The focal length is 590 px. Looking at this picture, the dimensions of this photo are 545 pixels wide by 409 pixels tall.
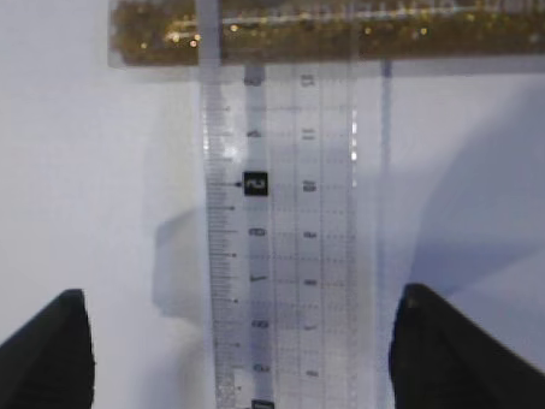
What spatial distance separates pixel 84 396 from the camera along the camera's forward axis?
0.113 metres

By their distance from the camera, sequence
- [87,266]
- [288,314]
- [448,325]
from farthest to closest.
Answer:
[87,266] → [288,314] → [448,325]

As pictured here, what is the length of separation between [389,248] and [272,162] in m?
0.035

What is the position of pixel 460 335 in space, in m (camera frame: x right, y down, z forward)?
(0.030, 0.021, 0.097)

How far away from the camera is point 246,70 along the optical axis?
0.113 meters

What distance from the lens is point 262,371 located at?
13.0 centimetres

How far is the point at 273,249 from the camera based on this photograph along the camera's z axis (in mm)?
121

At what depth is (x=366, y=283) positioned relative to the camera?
0.136 m

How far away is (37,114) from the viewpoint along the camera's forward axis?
13.9 centimetres

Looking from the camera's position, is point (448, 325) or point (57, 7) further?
point (57, 7)

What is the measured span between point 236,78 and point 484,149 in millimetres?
53

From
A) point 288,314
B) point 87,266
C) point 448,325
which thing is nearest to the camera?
point 448,325

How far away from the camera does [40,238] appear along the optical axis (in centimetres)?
14.7

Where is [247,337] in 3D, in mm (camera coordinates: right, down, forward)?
(-5, 29, 128)

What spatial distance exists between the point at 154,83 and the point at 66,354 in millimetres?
62

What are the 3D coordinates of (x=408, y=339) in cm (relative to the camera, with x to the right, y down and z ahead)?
(2.5, 2.5, 11.1)

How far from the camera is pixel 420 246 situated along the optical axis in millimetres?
131

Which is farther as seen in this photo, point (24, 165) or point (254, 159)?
point (24, 165)

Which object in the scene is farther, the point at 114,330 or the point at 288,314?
the point at 114,330

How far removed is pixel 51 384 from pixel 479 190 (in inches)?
3.56

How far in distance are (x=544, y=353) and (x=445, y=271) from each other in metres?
0.027

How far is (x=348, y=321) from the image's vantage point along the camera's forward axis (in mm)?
124
